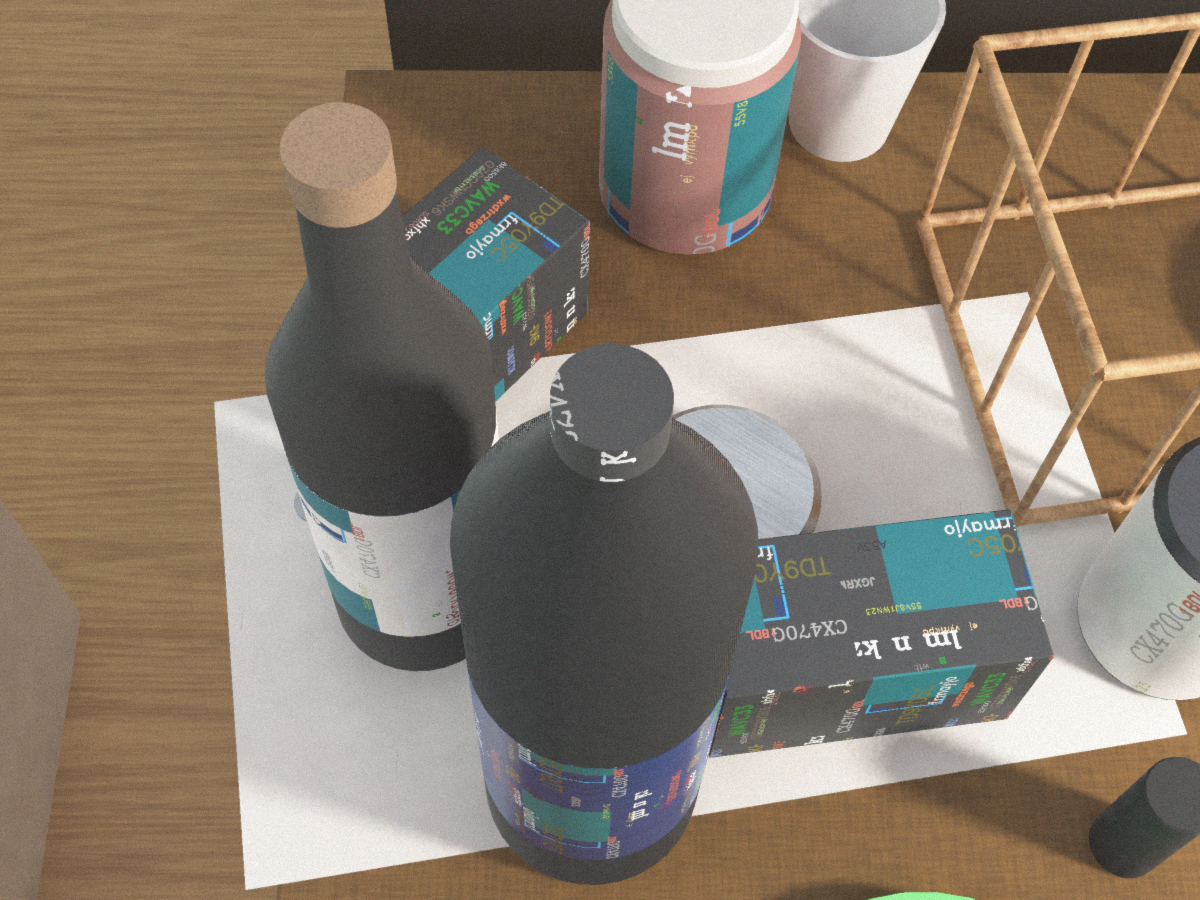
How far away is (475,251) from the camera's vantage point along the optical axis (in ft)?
2.260

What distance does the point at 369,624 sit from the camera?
63.7 cm

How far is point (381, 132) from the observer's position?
43.0 centimetres

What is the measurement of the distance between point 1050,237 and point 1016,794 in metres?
0.229

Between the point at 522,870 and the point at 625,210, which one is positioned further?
the point at 625,210

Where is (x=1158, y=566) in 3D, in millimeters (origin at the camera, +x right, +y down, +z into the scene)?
(213, 44, 603)

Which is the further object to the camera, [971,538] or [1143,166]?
[1143,166]

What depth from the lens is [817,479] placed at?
2.250 feet

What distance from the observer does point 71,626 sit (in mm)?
1479

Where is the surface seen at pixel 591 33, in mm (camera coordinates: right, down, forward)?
(-6, -301, 1140)

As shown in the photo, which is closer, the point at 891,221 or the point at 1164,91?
the point at 1164,91

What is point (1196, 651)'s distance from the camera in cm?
62.4

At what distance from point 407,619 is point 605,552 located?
0.236m

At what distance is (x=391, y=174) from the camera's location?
1.423 ft

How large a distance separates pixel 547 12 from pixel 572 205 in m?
0.376

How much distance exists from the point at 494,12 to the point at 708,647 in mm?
784

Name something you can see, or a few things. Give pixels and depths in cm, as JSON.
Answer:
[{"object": "cylinder", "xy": [1149, 819], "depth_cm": 58.5}, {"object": "bottle", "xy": [376, 394], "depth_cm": 49.3}]

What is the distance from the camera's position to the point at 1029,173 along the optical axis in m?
0.640
